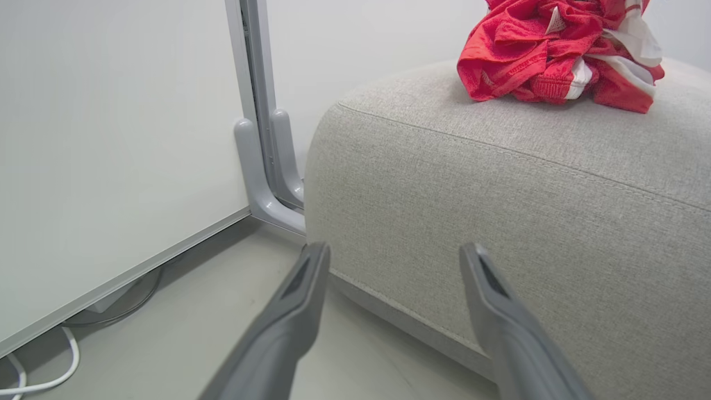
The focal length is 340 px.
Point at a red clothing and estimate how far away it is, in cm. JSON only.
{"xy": [551, 58], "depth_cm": 31.8}
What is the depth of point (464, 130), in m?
0.318
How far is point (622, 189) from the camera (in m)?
0.258
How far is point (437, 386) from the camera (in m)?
0.465
